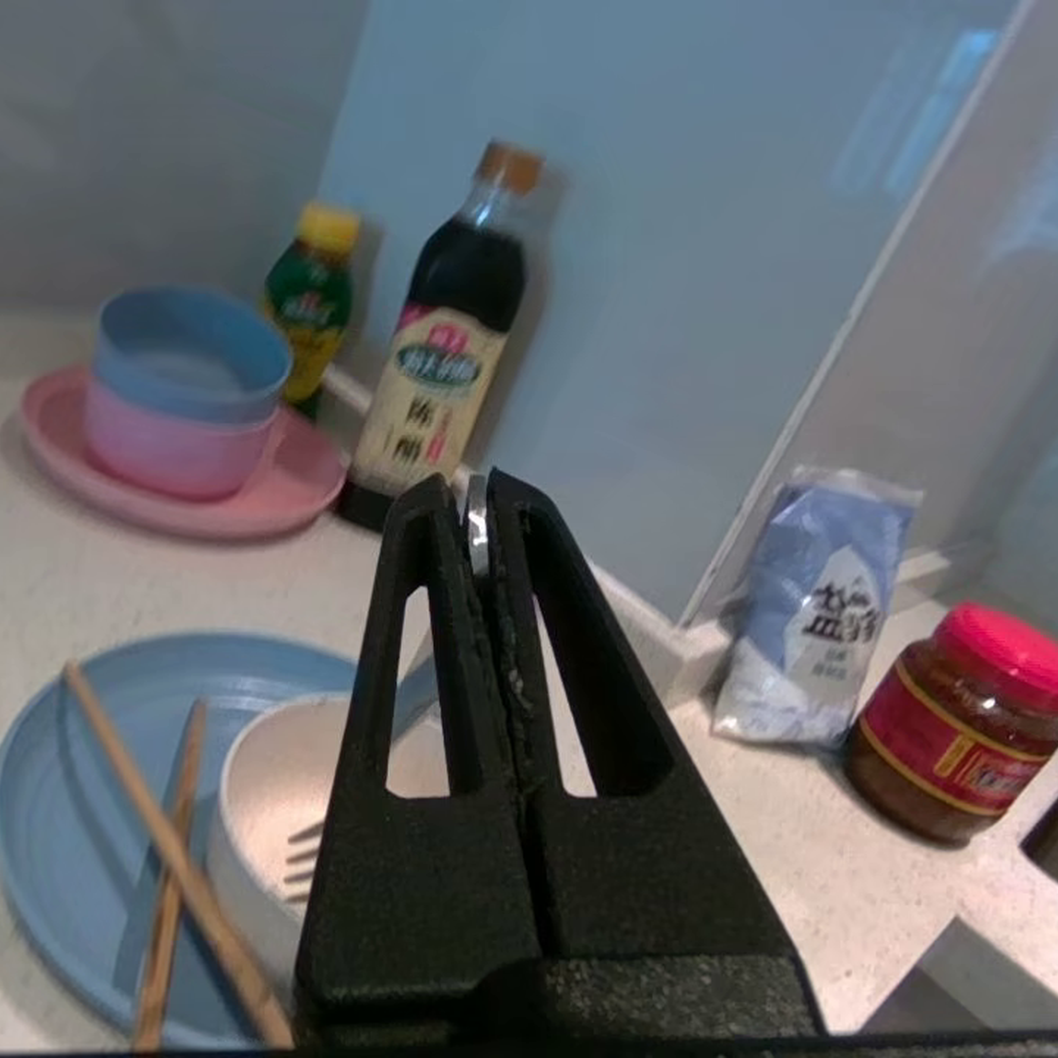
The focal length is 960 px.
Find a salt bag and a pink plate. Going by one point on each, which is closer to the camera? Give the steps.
Salt bag: at (820, 578), depth: about 52.6 cm
Pink plate: at (291, 487), depth: about 62.1 cm
Depths: 52.6 < 62.1
Answer: salt bag
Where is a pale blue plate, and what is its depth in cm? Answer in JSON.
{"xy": [75, 864], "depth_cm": 32.2}
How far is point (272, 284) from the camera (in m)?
0.690
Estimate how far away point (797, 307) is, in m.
0.481
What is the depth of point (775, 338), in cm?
49.0
